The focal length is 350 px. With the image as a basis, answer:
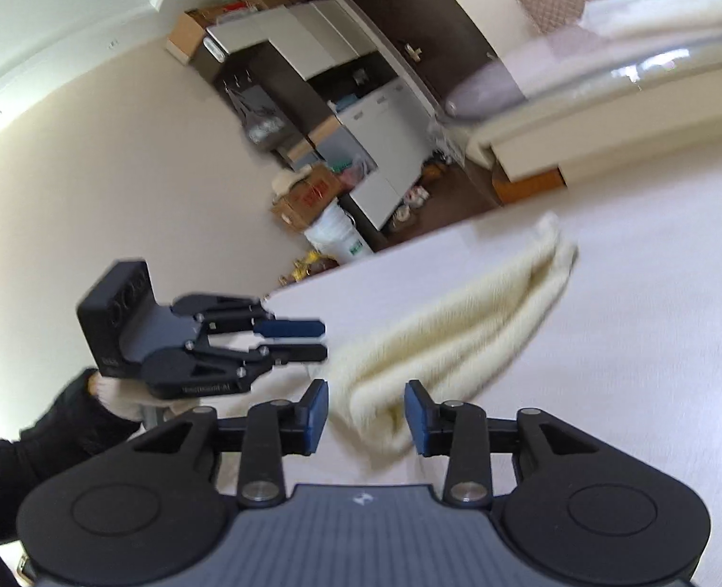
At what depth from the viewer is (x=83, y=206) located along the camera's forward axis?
144.3 centimetres

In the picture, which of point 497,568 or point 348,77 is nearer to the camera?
point 497,568

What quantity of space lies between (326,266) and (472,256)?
70.54 inches

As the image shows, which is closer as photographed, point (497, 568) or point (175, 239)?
point (497, 568)

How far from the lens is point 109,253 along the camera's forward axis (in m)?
1.532

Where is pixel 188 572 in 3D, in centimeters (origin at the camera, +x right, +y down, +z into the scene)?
(-2.3, 3.7, 3.2)

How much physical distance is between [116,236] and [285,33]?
187.4 cm

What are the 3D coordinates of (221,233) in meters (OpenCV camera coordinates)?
(-0.831, -0.364, 1.979)

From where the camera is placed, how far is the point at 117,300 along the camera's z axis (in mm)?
229

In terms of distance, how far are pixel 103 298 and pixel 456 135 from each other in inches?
13.23

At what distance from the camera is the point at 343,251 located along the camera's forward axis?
221.1 cm

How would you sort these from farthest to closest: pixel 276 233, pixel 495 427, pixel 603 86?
pixel 276 233 > pixel 603 86 > pixel 495 427

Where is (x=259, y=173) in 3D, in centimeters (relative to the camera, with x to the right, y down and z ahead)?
(-67.8, -80.7, 220.8)

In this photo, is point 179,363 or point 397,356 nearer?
point 397,356

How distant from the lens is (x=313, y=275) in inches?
78.43

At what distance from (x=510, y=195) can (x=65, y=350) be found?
1.961 metres

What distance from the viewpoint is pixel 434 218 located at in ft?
7.293

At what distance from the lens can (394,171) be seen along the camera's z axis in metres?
2.575

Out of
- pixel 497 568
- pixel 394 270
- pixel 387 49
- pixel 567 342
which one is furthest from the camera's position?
pixel 387 49

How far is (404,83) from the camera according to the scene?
9.601 ft

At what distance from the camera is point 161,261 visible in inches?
67.85

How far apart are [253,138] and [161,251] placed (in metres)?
0.985

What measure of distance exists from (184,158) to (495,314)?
220.6cm
